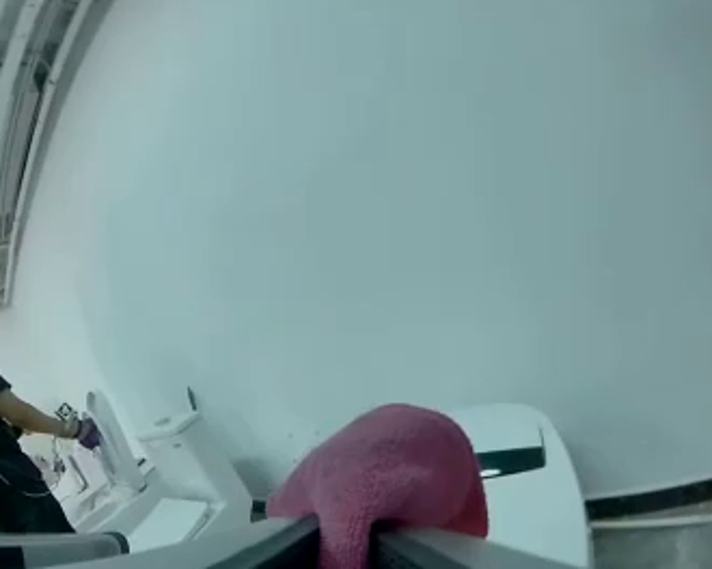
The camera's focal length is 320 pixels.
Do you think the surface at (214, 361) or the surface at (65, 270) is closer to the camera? surface at (214, 361)
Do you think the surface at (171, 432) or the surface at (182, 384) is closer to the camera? surface at (171, 432)
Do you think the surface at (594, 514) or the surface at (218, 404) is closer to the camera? surface at (594, 514)
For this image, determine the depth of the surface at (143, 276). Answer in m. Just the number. 1.28
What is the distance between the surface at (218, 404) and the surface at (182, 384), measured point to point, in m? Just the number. 0.24
